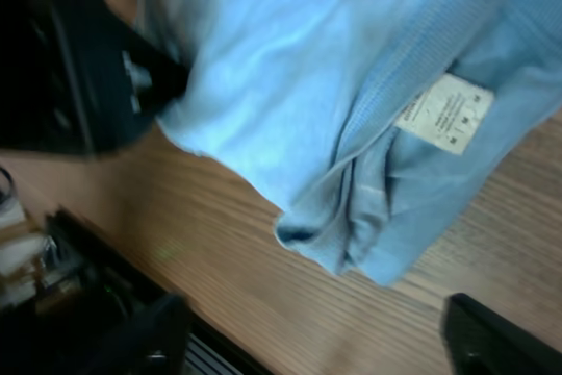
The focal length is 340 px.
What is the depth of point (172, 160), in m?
0.297
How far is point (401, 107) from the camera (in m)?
0.139
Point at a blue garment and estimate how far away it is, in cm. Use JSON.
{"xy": [312, 69], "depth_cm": 16.7}
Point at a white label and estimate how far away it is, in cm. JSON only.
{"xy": [441, 116], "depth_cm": 13.5}
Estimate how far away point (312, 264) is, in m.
0.259
